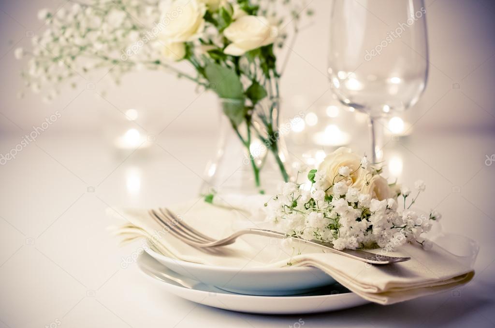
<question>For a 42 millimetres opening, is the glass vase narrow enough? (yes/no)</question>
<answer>no</answer>
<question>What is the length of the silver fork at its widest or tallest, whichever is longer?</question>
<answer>213 millimetres</answer>
